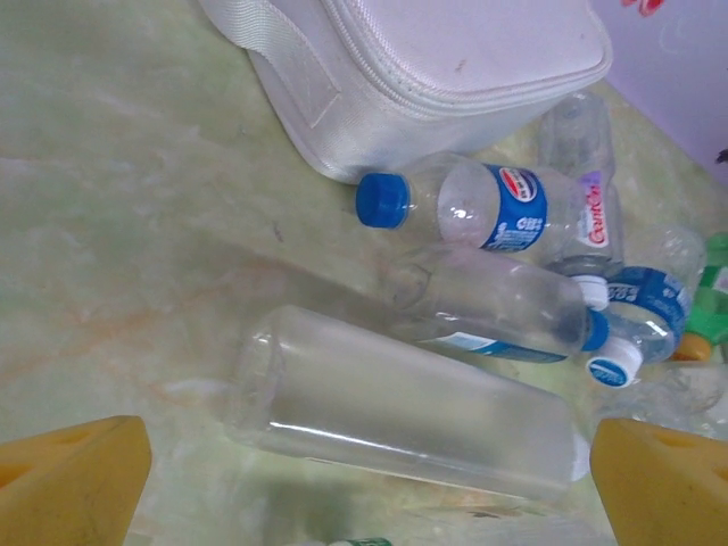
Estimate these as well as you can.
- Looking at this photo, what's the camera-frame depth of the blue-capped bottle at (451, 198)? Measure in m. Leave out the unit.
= 0.251
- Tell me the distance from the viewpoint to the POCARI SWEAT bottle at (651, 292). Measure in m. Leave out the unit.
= 0.314
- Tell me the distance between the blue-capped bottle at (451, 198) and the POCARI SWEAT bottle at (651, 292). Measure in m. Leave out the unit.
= 0.177
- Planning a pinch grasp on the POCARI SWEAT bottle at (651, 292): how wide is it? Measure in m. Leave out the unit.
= 0.053
